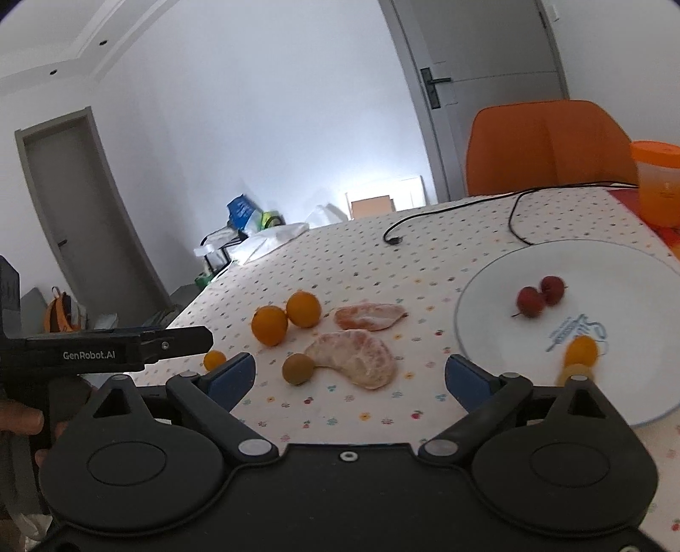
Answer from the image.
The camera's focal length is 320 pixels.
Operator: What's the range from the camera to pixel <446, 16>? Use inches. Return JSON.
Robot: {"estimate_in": 45.8}
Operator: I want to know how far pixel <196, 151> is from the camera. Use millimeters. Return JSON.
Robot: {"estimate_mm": 1924}
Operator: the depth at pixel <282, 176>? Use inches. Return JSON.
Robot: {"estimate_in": 74.9}
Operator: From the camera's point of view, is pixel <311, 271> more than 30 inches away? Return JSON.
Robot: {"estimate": false}
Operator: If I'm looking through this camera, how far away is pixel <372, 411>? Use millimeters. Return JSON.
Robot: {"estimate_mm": 214}
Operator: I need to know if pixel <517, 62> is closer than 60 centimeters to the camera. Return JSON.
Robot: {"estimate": false}
